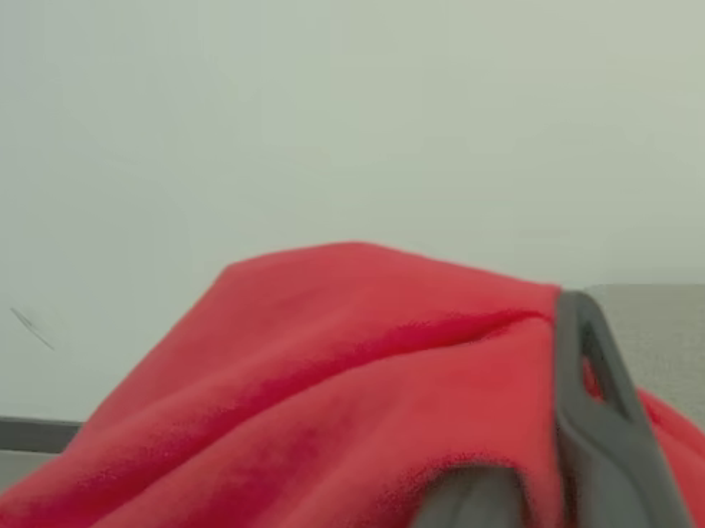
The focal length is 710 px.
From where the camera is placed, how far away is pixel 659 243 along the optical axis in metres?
0.550

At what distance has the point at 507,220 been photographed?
58.2 cm

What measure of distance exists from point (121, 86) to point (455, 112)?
271 mm

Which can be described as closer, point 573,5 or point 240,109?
point 573,5

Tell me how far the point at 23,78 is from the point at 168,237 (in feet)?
0.550

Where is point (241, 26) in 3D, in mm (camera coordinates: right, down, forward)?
(-79, -178, 567)

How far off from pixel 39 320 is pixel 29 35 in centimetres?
29.3

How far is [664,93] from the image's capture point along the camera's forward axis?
0.490 m

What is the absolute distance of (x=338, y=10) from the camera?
0.538 m

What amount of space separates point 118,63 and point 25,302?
28.8 cm

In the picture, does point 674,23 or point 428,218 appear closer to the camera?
point 674,23

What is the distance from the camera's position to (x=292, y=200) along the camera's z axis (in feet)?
2.073

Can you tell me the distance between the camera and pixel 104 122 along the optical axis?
2.117ft

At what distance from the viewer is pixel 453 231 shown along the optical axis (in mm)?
604

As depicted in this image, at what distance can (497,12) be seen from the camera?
50.2 centimetres

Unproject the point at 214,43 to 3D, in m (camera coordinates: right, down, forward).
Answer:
(-0.101, -0.168, 0.581)

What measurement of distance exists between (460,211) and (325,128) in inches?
4.99

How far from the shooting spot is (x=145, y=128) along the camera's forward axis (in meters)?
0.637

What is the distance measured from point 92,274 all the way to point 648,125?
20.75 inches

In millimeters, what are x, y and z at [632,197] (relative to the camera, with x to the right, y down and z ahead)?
(223, -55, 539)
